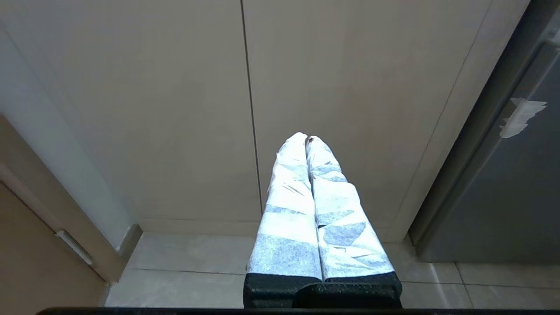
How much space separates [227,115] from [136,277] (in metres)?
0.826

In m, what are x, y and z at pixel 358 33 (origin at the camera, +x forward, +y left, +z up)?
(0.657, -0.180, 0.297)

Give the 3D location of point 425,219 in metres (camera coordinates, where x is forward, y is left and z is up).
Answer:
(1.002, -0.513, -0.205)

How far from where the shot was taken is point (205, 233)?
1.303 metres

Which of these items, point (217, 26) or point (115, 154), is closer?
point (217, 26)

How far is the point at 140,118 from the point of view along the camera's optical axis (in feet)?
2.916

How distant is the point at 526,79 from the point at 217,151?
0.836 meters

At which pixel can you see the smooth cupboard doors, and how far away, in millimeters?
(175,110), 854 millimeters

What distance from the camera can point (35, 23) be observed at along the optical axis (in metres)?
0.712

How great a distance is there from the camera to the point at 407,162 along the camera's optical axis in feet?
2.925

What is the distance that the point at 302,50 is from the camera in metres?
0.697

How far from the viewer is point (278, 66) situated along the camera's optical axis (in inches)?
28.79

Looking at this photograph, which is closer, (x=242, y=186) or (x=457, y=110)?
(x=457, y=110)

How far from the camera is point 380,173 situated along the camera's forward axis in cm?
93.0

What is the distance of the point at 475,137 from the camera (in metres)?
0.761

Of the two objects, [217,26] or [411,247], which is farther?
[411,247]

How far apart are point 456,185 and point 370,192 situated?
26.2cm

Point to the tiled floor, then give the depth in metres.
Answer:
(192,271), 1.169 metres

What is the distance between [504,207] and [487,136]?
256 mm
